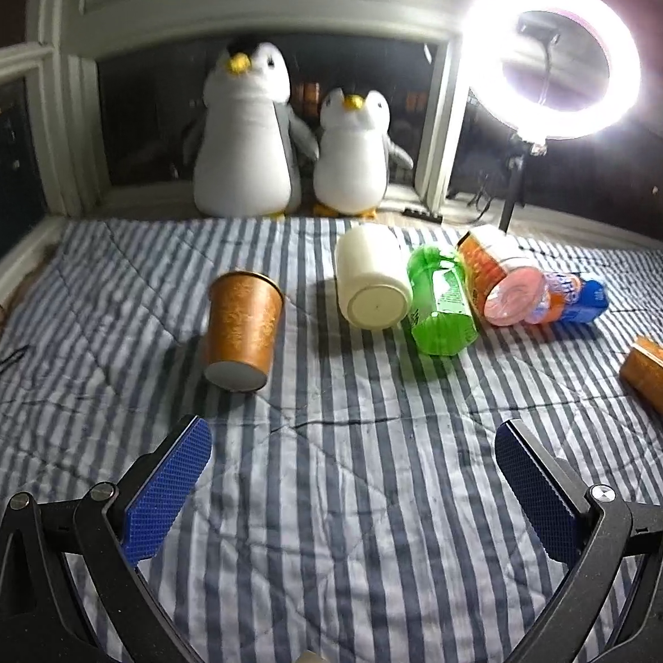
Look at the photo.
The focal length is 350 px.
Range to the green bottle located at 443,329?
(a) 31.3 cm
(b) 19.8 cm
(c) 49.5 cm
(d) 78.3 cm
(a) 31.3 cm
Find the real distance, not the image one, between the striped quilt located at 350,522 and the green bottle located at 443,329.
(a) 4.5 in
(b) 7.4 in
(b) 7.4 in
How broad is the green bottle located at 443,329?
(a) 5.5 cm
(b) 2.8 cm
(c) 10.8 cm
(a) 5.5 cm
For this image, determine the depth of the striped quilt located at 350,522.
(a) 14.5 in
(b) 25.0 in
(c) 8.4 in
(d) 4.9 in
(c) 8.4 in
